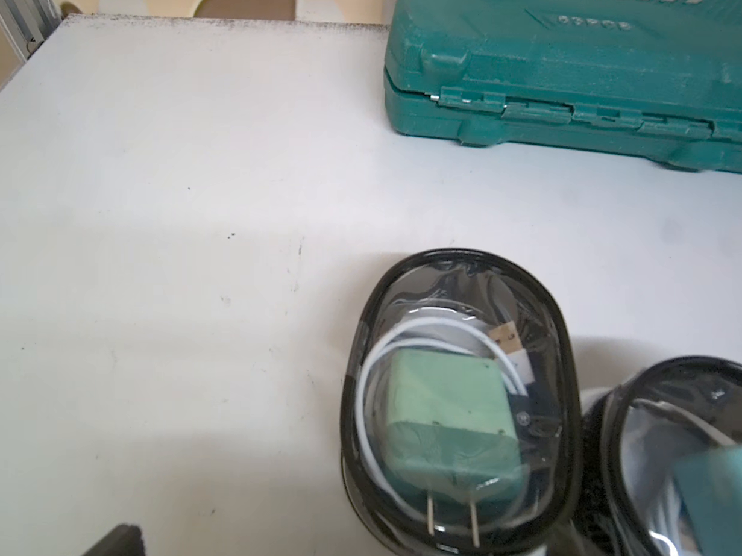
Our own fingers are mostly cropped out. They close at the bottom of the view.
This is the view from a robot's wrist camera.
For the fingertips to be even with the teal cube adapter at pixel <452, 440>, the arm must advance 31 mm.
